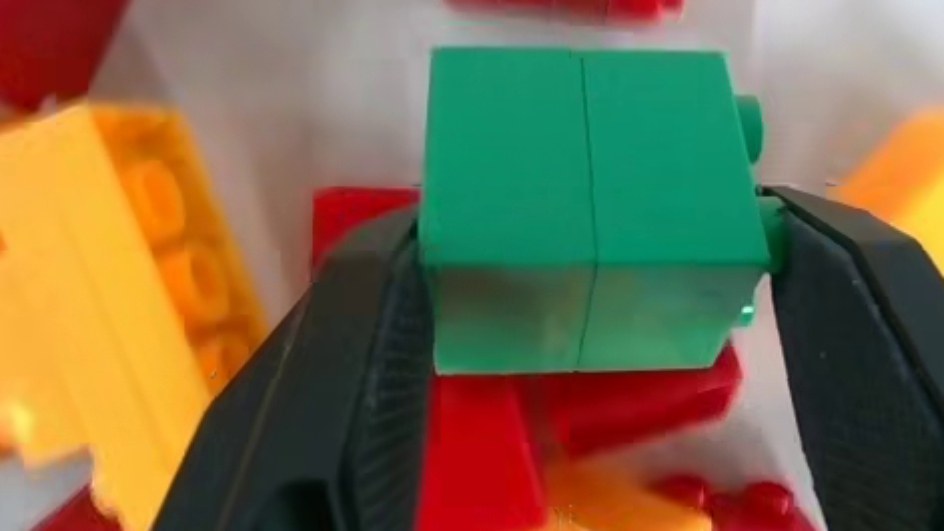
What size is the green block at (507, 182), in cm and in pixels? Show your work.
True size ≈ 4.5 cm
Edge pixels: (507, 49), (507, 371)
Size in the image = 371 - 49 = 322 px
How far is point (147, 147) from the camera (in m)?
0.117
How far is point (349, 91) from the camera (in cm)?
13.6
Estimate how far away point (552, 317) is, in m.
0.100
